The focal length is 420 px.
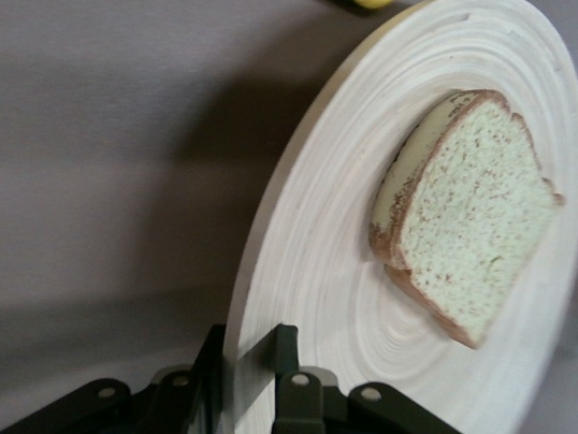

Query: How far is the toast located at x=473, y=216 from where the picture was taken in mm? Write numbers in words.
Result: Two hundred twelve millimetres.
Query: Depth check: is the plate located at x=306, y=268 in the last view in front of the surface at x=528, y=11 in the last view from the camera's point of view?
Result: Yep.
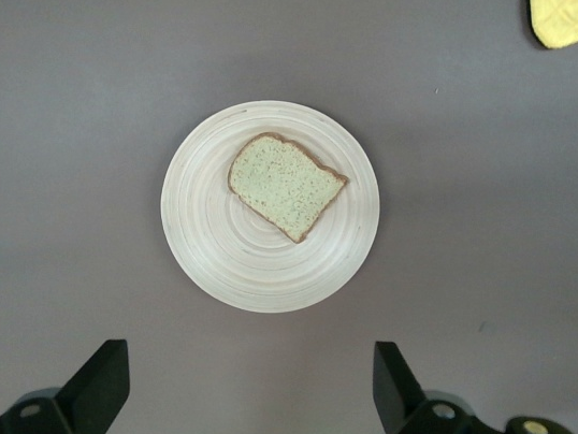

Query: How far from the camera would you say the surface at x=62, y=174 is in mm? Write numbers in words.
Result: Five hundred ninety-one millimetres.
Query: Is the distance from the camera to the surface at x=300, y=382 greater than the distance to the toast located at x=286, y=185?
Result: Yep.
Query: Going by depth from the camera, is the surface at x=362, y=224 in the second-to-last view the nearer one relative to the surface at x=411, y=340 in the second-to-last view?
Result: Yep.
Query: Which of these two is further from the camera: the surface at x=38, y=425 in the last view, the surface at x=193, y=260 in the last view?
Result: The surface at x=193, y=260 in the last view.
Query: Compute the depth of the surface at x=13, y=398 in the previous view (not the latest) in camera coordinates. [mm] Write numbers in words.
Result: One hundred forty-seven millimetres.
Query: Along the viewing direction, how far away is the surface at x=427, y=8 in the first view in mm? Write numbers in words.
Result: One hundred forty-eight millimetres.
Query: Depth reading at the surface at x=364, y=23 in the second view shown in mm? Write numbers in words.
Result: Five hundred sixty millimetres.
